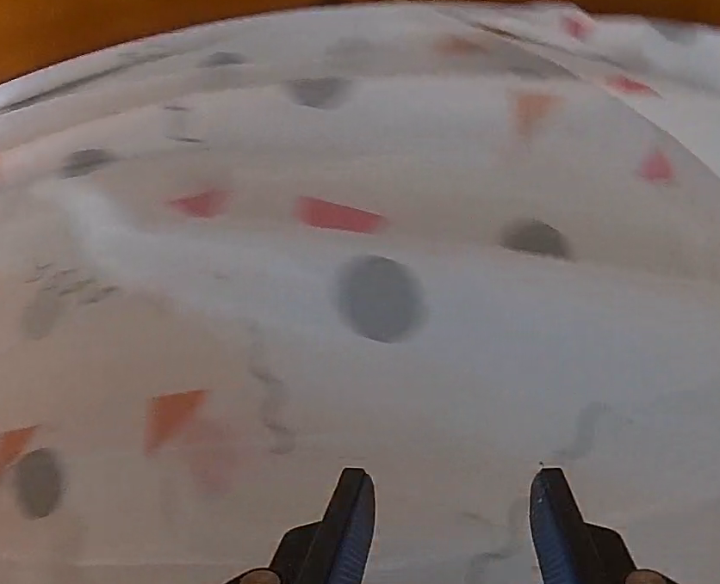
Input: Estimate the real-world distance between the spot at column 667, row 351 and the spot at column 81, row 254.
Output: Approximately 26.5 cm.
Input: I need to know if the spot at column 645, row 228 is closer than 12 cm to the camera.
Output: no
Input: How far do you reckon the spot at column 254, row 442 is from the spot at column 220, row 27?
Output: Around 27.9 cm.
